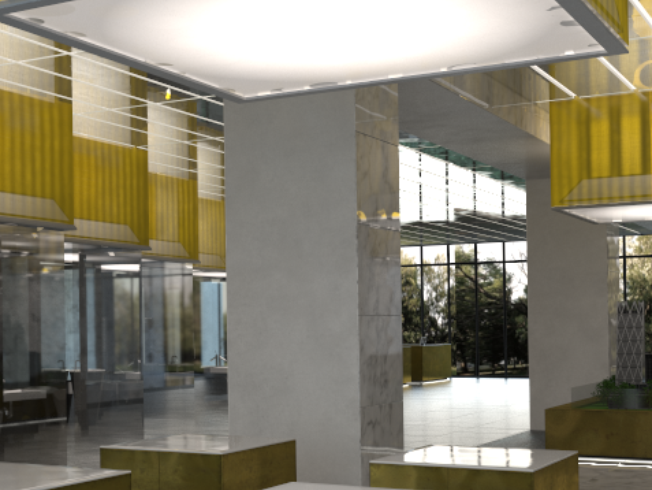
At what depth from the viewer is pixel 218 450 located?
33.4ft

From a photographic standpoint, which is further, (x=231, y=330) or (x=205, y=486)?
(x=231, y=330)

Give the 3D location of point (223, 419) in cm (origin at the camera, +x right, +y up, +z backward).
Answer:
(-254, -429, -2860)

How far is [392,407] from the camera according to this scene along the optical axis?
13.8 meters

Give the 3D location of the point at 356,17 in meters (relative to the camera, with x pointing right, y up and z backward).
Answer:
(0.17, 1.41, -7.49)

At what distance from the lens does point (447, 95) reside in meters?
16.5

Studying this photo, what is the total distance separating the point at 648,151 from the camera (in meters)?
19.7

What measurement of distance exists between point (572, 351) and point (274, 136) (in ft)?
46.1

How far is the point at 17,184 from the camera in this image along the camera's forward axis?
17235 millimetres

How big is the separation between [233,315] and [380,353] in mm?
1724

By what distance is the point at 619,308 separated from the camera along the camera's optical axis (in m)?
22.4

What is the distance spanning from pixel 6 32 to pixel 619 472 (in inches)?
438

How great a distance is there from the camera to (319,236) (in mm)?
13155

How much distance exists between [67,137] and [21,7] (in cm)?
1201

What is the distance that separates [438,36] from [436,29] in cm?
19

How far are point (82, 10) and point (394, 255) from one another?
755 cm

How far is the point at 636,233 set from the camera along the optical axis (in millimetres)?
49852

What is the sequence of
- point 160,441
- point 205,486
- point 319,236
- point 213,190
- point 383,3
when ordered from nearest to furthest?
point 383,3 < point 205,486 < point 160,441 < point 319,236 < point 213,190

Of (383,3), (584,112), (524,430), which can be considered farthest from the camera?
(524,430)

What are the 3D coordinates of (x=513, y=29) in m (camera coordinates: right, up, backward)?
(1.18, 1.39, -8.02)

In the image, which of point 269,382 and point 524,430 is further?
point 524,430

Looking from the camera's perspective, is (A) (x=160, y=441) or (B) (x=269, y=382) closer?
(A) (x=160, y=441)

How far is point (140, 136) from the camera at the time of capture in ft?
72.2
